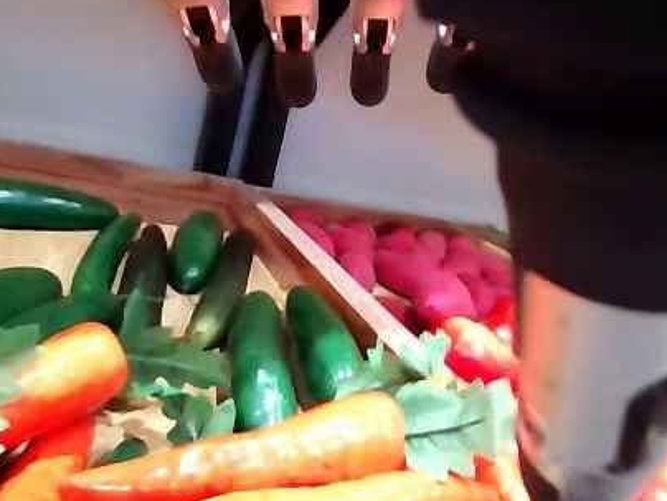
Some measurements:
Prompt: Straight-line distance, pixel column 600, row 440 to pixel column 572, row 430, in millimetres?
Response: They're about 4 mm apart.

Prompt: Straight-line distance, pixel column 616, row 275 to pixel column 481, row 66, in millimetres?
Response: They're about 31 mm apart.

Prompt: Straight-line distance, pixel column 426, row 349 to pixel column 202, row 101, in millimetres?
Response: They're about 447 mm apart.

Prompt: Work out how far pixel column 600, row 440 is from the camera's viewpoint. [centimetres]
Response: Estimated at 7.6 cm.

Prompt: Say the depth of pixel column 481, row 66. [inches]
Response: It's 2.3 in away.

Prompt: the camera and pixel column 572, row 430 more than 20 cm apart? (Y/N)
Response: N

